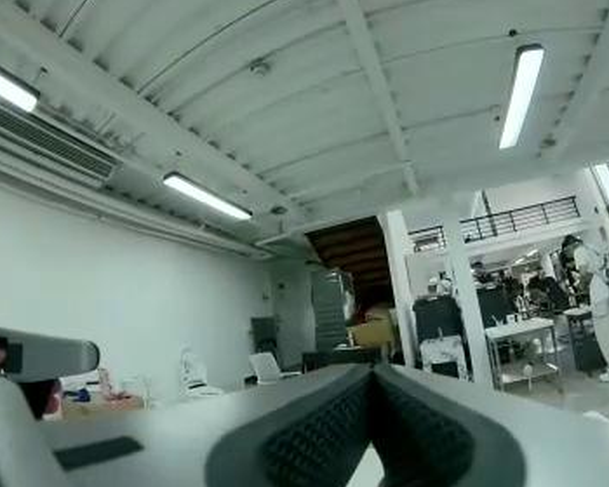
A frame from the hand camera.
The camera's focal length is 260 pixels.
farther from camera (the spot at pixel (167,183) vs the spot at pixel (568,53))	spot at pixel (167,183)
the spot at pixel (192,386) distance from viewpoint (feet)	10.4
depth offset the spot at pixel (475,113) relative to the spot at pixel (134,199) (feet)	-4.5
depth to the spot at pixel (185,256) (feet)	12.6
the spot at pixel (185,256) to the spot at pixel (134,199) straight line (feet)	3.4
